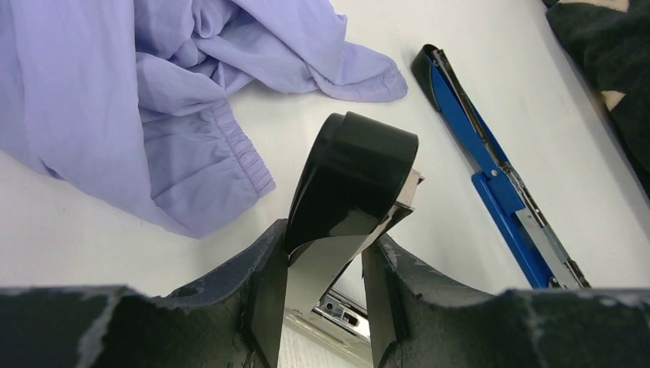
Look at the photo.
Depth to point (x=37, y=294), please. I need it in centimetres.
3cm

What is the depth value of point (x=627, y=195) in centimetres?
43cm

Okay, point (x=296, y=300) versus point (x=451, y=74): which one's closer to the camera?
point (x=296, y=300)

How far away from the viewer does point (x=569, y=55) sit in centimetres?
50cm

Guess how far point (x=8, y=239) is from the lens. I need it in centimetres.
17cm

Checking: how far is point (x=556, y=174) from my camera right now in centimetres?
38cm

